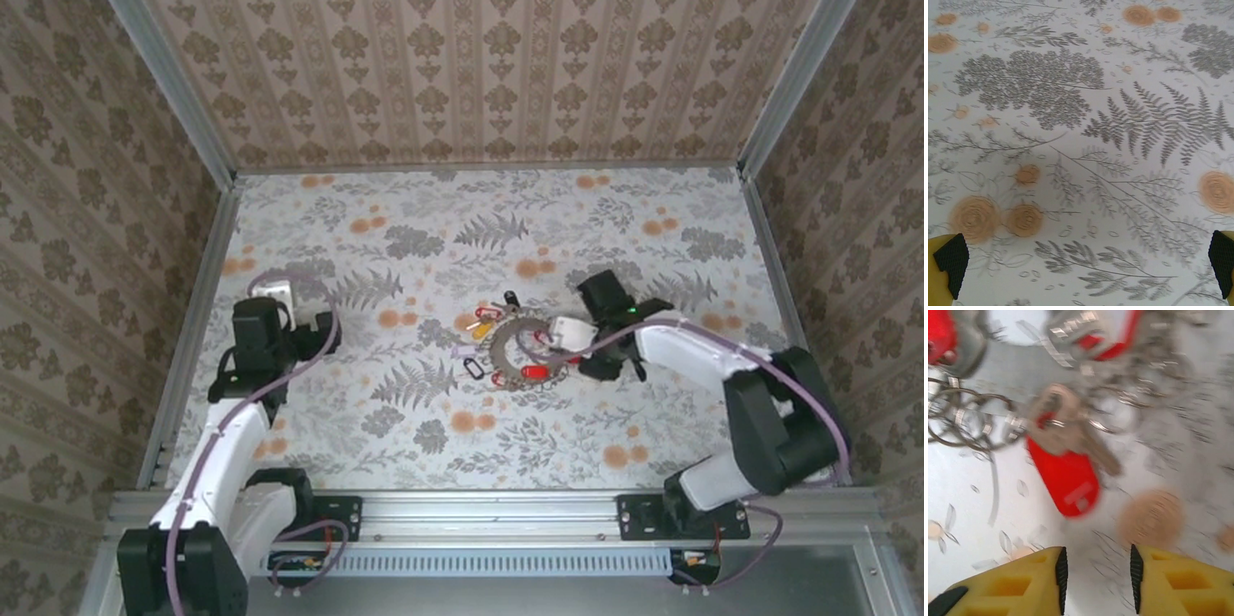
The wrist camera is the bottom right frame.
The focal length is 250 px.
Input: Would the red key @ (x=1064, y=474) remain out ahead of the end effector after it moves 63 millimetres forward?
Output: no
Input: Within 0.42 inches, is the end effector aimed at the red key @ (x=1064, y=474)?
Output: no
